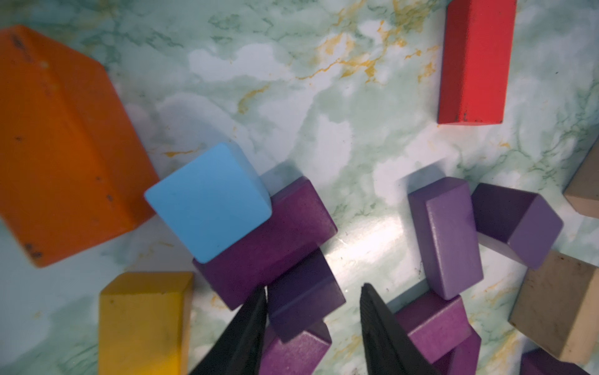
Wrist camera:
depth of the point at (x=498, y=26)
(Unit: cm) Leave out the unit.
10.8
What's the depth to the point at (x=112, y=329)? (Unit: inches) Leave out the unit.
3.3
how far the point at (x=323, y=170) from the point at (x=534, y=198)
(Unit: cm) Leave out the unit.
11.0
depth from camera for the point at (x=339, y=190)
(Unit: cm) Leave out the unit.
11.6
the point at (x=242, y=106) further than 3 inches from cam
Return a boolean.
true
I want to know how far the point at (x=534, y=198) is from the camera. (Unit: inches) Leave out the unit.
4.3
